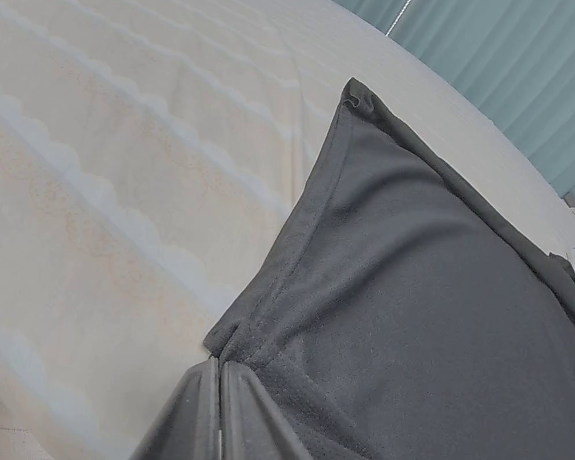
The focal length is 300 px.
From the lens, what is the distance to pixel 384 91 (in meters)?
0.463

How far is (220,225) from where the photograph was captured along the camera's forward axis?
156 millimetres

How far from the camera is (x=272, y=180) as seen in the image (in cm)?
19.7

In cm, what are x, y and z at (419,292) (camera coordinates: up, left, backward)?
(-3.9, -8.3, -18.6)

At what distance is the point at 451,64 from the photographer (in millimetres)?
1309

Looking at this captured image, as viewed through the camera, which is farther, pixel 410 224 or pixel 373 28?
pixel 373 28

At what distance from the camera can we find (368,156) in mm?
258

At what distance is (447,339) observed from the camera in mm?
174

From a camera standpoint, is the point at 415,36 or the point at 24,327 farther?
the point at 415,36

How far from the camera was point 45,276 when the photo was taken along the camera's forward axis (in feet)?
0.318

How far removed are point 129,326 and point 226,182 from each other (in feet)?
0.329

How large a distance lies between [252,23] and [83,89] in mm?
329

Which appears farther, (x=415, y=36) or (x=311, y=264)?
(x=415, y=36)

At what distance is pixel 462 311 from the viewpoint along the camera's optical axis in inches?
7.77

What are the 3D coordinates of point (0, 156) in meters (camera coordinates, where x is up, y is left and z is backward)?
(0.037, 0.143, -0.106)

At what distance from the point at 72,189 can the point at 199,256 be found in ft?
0.234

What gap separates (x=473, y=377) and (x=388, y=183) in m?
0.155

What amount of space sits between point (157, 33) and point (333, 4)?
1.115 meters

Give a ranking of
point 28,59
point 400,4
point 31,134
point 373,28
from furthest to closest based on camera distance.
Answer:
point 400,4 → point 373,28 → point 28,59 → point 31,134

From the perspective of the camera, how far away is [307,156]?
23.2 centimetres

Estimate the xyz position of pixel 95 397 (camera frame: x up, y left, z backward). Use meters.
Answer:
(-0.064, 0.068, -0.088)

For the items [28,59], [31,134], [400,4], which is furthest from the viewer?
[400,4]

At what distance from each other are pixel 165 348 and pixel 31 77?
0.194 meters
